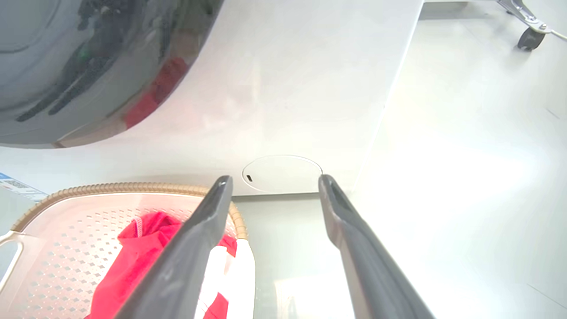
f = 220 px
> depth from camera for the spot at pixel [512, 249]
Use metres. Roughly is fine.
Depth: 0.29 metres.
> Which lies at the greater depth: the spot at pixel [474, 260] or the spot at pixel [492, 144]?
It's the spot at pixel [492, 144].
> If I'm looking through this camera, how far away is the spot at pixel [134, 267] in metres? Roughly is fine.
It's about 0.26 metres away.
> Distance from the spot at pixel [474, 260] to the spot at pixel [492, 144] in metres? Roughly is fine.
Around 0.23 metres, point to point.
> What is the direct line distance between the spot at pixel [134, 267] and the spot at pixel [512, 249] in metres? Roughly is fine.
Best guess: 0.50 metres.
